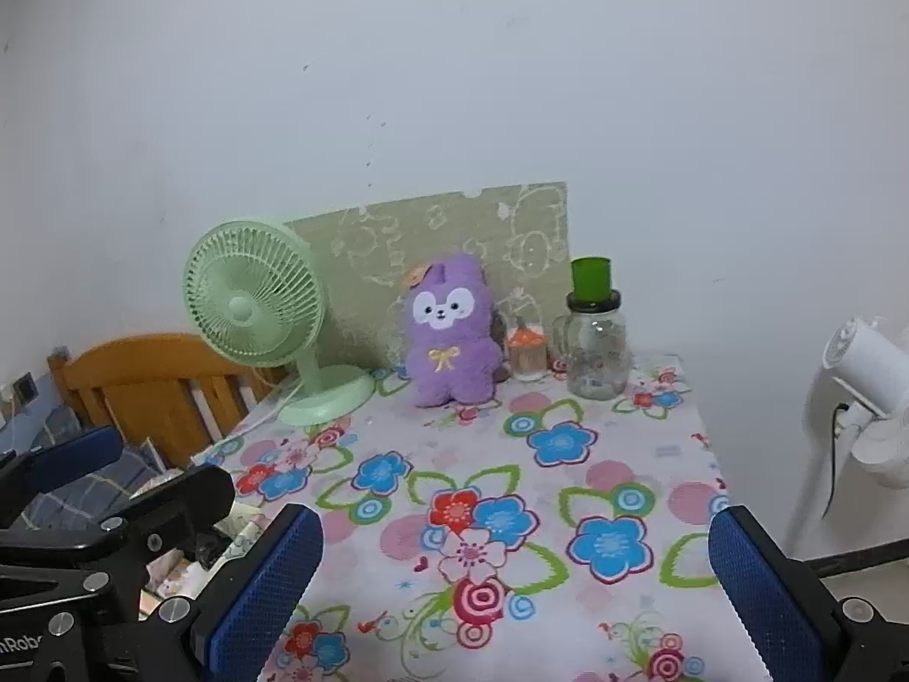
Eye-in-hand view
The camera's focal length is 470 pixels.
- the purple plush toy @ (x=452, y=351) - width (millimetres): 123
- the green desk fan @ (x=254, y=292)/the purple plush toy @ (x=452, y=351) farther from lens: purple plush toy
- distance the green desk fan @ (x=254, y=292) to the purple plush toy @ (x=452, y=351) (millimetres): 285
